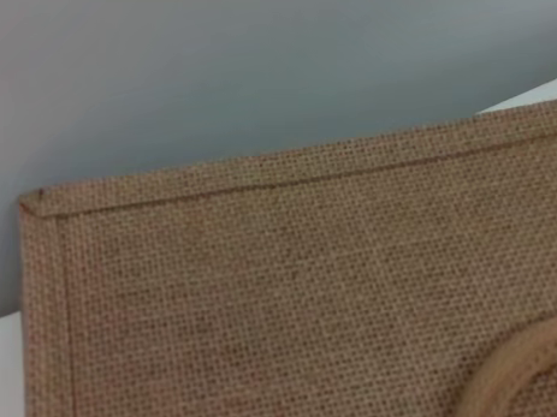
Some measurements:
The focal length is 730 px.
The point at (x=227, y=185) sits 26cm from the camera.
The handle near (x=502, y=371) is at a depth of 23cm.
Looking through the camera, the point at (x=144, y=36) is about 24cm away.
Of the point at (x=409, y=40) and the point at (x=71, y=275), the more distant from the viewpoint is the point at (x=409, y=40).
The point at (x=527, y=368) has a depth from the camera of 23cm.
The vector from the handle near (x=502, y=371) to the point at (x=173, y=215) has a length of 12cm.
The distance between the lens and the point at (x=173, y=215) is 26cm.
